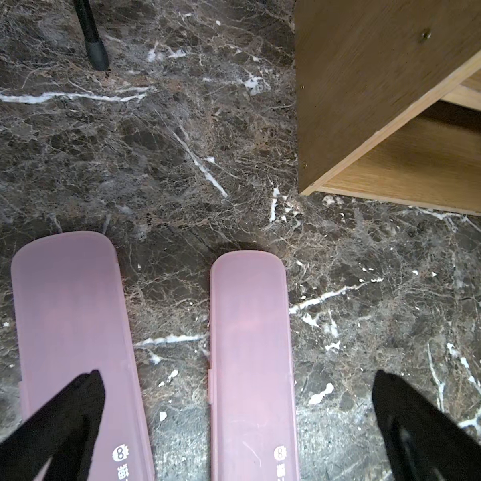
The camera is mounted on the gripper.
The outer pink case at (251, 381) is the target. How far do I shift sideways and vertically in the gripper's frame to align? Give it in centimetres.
The gripper should go 0.7 cm right and 12.4 cm down.
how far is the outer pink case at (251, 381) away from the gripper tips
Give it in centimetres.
That's about 15.5 cm.
